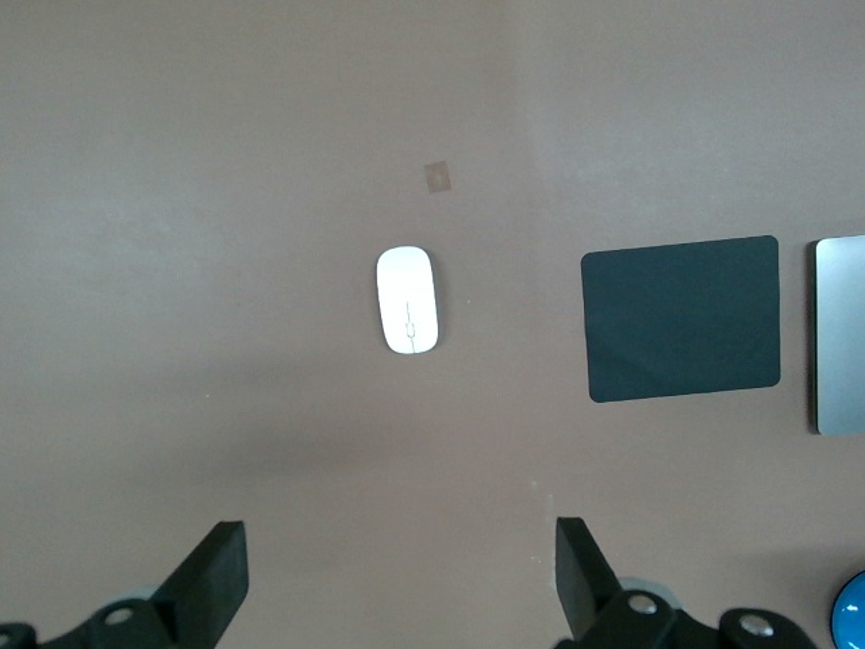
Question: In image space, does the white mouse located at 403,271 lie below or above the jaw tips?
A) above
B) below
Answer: A

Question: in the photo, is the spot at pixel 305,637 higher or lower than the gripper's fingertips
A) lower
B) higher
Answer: A

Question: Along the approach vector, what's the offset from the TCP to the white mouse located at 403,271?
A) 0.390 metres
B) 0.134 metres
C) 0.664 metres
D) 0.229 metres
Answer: A

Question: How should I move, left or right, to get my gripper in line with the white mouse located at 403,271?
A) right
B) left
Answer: B

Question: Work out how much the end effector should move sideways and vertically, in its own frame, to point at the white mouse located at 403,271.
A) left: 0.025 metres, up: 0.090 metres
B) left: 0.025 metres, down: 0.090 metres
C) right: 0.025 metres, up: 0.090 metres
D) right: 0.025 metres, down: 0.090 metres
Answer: A

